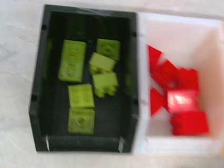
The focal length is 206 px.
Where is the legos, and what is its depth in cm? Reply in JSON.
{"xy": [80, 95], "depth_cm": 28.8}
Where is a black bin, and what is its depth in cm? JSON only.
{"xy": [84, 143], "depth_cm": 25.3}
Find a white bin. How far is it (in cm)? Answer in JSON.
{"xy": [181, 145], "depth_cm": 26.6}
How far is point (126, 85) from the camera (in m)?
0.270
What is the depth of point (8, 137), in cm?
28.2
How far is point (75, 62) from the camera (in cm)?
30.8
